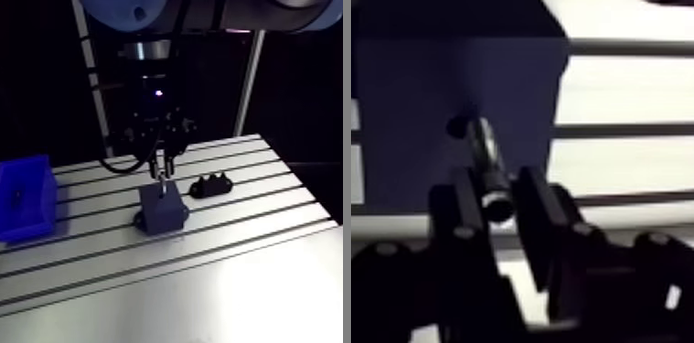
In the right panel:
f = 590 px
* **point-to-point distance the surface at (667, 68)–the dark blue block at (428, 54):** 15.5 centimetres
* **closer: the surface at (623, 174) or the dark blue block at (428, 54):** the dark blue block at (428, 54)
* **nearer of the surface at (637, 342) and the surface at (667, 68):** the surface at (637, 342)
* **distance from camera to the surface at (688, 256):** 13.6 centimetres
* **depth separation the surface at (562, 265) to the surface at (543, 14):** 8.5 centimetres
